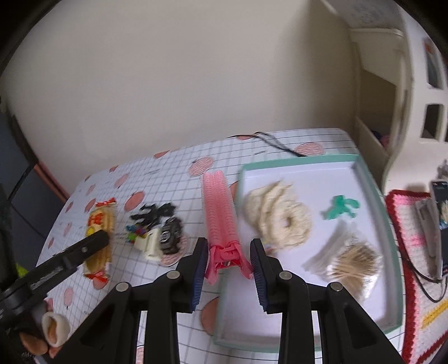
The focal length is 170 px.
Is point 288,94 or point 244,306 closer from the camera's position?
point 244,306

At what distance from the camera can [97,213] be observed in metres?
0.157

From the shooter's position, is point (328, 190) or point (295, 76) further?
point (295, 76)

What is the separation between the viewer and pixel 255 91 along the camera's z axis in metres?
0.407

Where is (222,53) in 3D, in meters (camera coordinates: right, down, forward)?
(-0.011, -0.377, 0.334)

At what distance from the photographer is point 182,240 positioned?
0.285 m

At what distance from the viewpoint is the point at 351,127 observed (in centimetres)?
40.6

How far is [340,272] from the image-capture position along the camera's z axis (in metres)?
0.153

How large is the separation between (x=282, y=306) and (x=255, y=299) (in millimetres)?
145

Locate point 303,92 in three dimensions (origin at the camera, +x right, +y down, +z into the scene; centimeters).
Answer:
(21.0, -29.1, 37.8)

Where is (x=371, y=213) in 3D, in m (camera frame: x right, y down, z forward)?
(0.225, 0.025, 0.198)

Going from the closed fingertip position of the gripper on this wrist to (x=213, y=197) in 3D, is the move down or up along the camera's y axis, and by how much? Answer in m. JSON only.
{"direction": "up", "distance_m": 0.037}

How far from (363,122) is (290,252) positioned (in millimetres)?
464

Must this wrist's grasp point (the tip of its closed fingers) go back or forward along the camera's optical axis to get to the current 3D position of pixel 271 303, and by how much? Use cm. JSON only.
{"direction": "back", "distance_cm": 6.3}

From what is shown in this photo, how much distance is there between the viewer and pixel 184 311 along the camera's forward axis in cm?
6.7

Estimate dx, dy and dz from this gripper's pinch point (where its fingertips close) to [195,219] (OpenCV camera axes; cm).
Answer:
(-6.0, 0.2, 17.9)

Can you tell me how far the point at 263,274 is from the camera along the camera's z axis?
8.2cm

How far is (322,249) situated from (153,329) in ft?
0.724

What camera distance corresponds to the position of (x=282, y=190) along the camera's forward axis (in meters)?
0.225

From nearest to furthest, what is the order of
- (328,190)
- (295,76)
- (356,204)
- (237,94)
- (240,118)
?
(356,204) → (328,190) → (295,76) → (237,94) → (240,118)

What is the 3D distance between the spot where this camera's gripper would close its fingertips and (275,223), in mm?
95

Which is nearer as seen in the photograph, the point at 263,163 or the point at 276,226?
the point at 276,226

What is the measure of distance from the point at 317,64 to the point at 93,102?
0.805m

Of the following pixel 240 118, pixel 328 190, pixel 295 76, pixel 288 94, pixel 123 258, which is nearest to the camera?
pixel 328 190

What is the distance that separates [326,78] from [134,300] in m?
0.551

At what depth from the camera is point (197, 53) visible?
0.337m

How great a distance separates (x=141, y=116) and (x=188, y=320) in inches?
24.40
